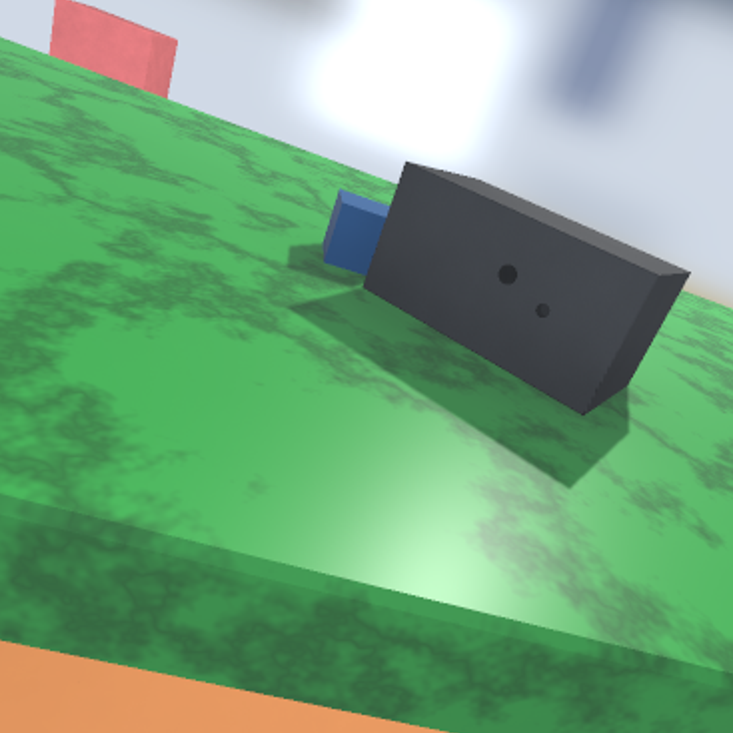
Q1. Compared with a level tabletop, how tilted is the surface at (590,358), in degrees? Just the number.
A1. 90

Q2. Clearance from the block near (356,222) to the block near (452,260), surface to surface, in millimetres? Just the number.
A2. 6

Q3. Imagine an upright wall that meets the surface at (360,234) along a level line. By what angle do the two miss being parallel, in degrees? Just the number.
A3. 0

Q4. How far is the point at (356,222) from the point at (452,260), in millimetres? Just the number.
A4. 53

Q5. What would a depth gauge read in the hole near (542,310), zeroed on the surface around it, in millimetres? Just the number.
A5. 5

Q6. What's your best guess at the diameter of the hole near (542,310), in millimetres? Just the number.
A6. 5

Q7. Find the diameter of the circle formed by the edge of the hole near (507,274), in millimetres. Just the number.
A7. 7

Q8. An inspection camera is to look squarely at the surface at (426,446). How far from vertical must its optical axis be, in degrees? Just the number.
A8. 0

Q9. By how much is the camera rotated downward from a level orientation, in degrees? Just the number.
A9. 23

